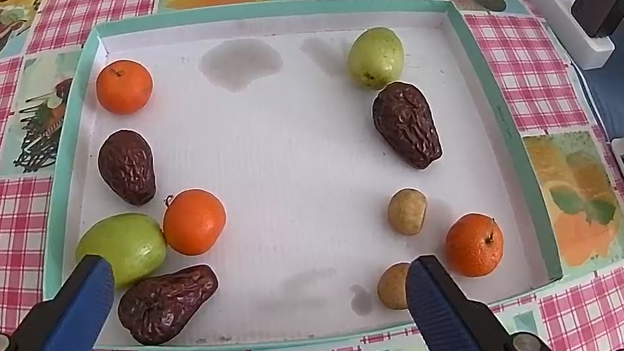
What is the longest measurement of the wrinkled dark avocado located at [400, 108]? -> around 0.055 m
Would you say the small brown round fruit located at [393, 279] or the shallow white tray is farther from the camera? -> the shallow white tray
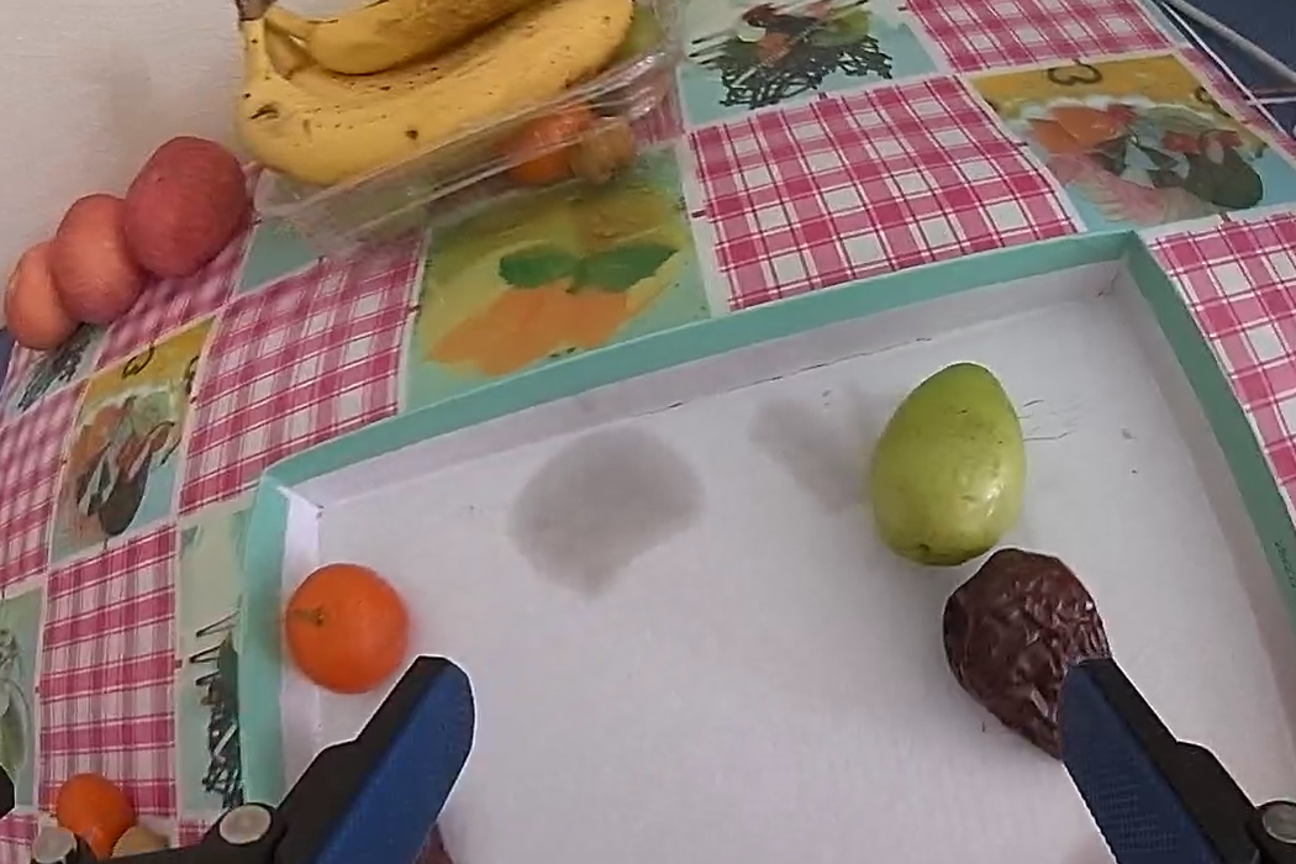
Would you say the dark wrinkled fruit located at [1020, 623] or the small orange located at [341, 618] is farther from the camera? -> the small orange
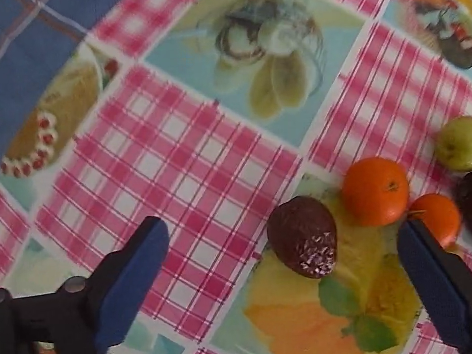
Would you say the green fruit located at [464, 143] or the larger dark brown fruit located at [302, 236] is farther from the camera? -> the green fruit
